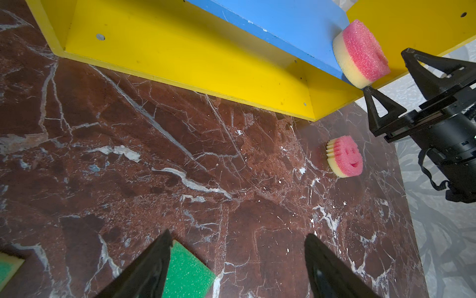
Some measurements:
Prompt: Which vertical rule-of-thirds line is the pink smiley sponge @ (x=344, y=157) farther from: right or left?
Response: left

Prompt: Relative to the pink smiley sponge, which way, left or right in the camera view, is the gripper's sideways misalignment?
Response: left

